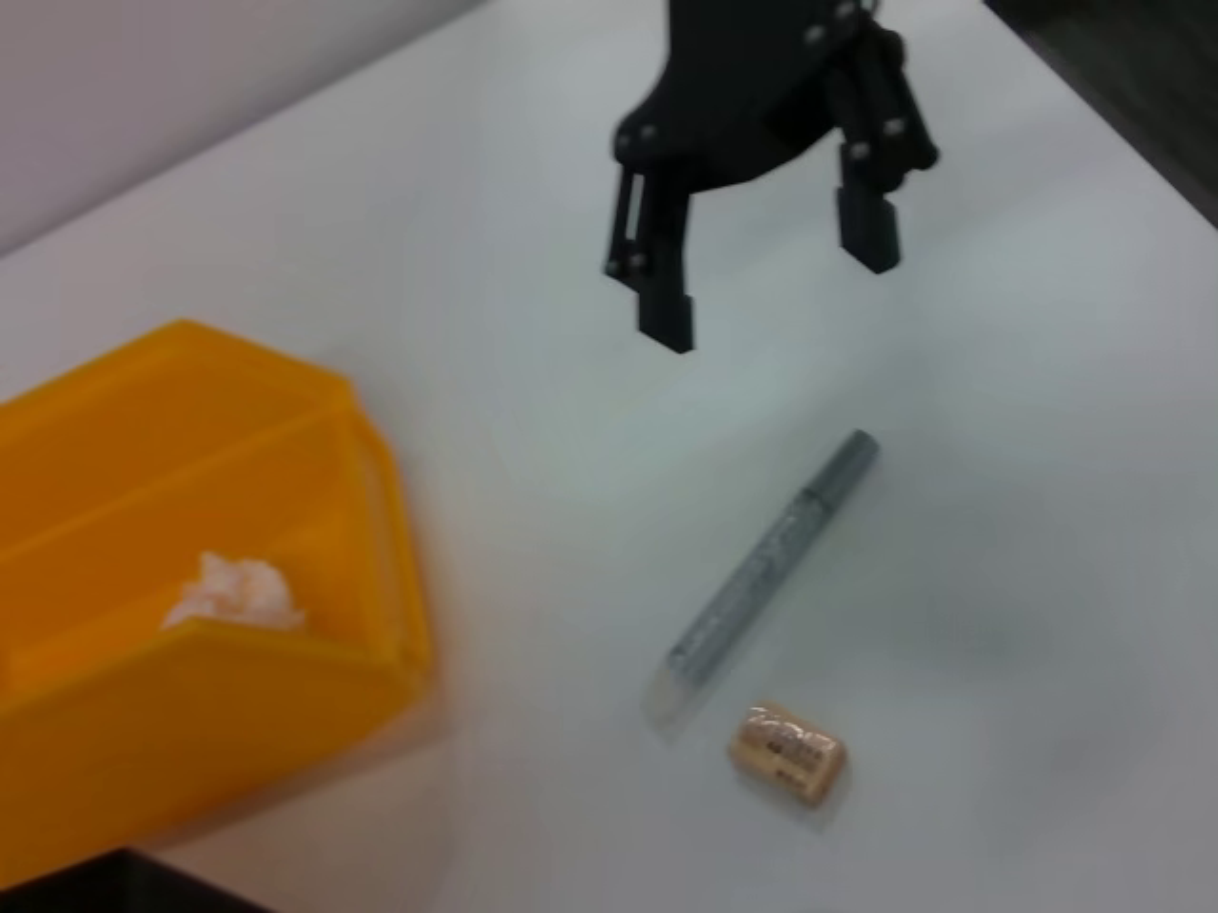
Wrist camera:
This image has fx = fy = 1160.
Determine the physical width of the eraser located at (785, 750).
Answer: 2 cm.
From where this photo was taken, how far away is the eraser located at (785, 750)?
Answer: 38 cm.
How long is the eraser located at (785, 750), as best you can tell?
Answer: 3 cm.
Determine whether the yellow bin located at (189, 628) or the glue stick located at (762, 569) is closer to the camera.
Answer: The yellow bin.
